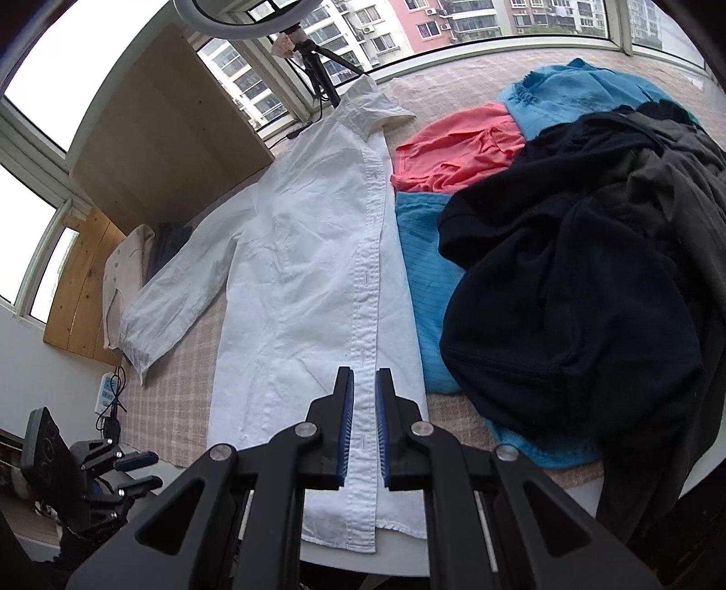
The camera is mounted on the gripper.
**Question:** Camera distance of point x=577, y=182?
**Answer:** approximately 134 millimetres

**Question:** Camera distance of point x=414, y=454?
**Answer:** approximately 72 millimetres

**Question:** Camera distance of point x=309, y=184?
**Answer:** approximately 359 millimetres

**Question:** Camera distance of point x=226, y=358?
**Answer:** approximately 303 millimetres

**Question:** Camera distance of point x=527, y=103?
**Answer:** approximately 229 millimetres

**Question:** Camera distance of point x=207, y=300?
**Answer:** approximately 386 millimetres

